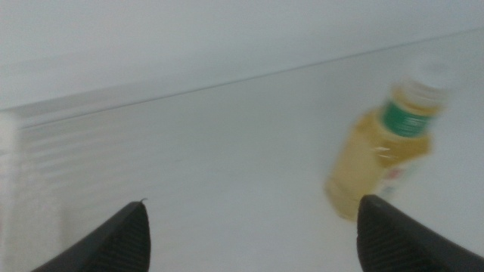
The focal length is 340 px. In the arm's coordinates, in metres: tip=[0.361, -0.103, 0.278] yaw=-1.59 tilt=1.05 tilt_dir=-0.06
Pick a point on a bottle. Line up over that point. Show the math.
Bottle: pixel (389, 140)
Going straight down, the gripper lands: below the image
Error right in the image ≈ 0.126 m
Error up in the image ≈ 0.121 m
Image right, in the arm's axes = (cos(yaw), sin(yaw)) = (cos(-1.59), sin(-1.59)) = (-0.019, -1.000)
Image up, in the arm's axes = (-sin(yaw), cos(yaw)) = (1.000, -0.019)
Move = error right × image right + error up × image up = 0.126 × (-0.019, -1.000) + 0.121 × (1.000, -0.019) = (0.119, -0.128) m
Goal = tip + move = (0.361, -0.103) + (0.119, -0.128) = (0.480, -0.231) m
Distance to move = √(0.119² + (-0.128)²) = 0.175 m
Lined up to begin with (within 0.02 m)? 0.175 ≥ 0.02, so no
